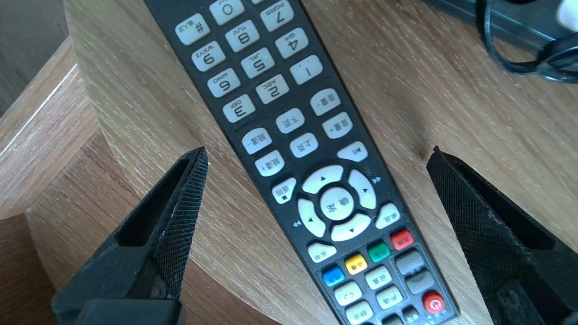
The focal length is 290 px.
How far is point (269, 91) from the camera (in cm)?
10.9
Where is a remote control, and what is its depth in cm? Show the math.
Location: (245, 43)
Edges: (255, 185), (361, 121)
Apparent size = √((361 - 255)² + (185 - 121)²) = 124 px
Physical size ≈ 4.8 cm
Depth = focal length · physical size / apparent size = 290 · 4.8 / 124 = 11.2 cm
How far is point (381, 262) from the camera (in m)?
0.12
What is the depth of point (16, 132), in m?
0.17
